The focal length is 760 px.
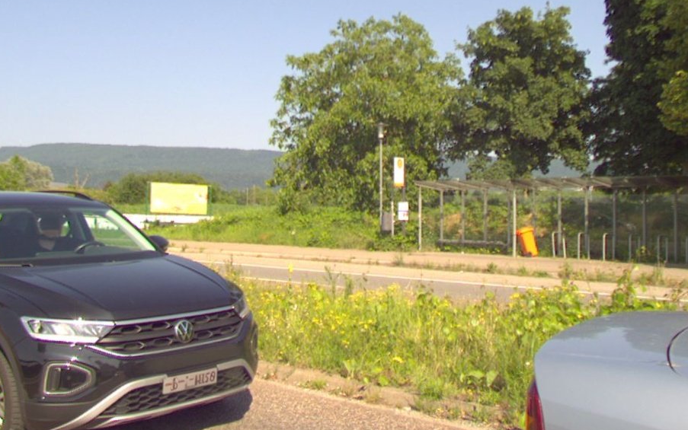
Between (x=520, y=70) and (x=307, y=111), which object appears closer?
(x=520, y=70)

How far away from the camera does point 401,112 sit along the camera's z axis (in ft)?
108

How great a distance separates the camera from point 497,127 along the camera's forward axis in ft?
108

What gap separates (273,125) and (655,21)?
1804 centimetres

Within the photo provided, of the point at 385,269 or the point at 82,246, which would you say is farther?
the point at 385,269

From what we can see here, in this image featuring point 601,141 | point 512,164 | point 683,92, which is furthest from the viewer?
point 601,141

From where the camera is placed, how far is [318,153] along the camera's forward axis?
33404 mm

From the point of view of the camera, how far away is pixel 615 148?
109 ft

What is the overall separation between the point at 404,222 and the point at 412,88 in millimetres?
10015

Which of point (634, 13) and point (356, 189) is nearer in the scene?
point (634, 13)

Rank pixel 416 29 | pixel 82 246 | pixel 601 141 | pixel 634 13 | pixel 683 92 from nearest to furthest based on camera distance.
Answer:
pixel 82 246 < pixel 683 92 < pixel 634 13 < pixel 416 29 < pixel 601 141

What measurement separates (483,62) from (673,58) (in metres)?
8.69

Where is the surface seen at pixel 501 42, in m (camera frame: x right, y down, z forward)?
(6.72, -7.16, 32.23)

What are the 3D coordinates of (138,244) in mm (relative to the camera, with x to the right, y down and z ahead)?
(-1623, 228, 5982)

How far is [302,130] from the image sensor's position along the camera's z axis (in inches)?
1515

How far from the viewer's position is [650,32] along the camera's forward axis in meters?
28.4

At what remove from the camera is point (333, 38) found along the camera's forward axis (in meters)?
36.4

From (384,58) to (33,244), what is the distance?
31368 mm

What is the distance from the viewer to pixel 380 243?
2787 centimetres

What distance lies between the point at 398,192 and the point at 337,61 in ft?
21.2

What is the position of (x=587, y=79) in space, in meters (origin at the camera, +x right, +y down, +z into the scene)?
(10.14, -5.47, 31.63)

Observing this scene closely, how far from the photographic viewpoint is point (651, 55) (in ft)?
95.1

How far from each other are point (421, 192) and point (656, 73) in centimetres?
1061
